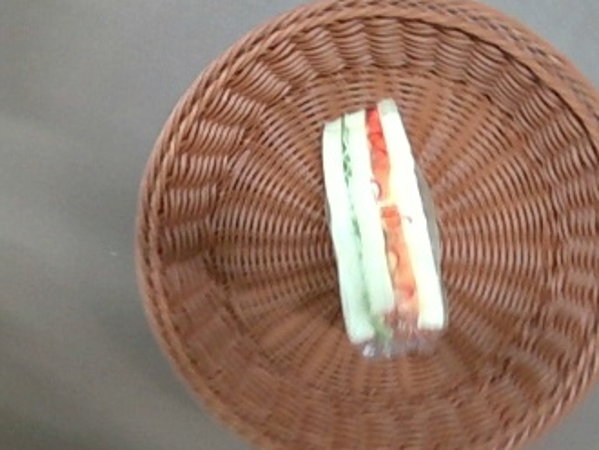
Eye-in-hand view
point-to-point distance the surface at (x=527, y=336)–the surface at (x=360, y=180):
159 mm
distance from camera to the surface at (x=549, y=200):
436 mm
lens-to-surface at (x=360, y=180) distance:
387 mm
